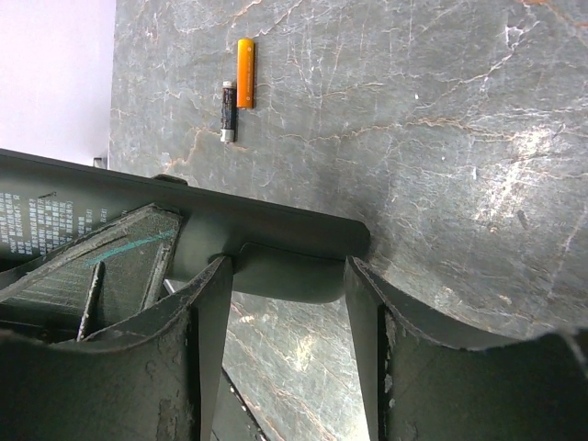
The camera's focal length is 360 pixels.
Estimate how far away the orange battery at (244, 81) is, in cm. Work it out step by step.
True size ≈ 4.2 cm
Opposite edges: (244, 106), (246, 39)
Size in the image = √((246 − 244)² + (106 − 39)²) = 67 px
Distance = focal length × true size / size in the image = 360 × 4.2 / 67 = 22.6 cm
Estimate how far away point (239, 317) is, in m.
0.28
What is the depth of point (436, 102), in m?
0.14
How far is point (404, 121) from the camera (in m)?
0.16
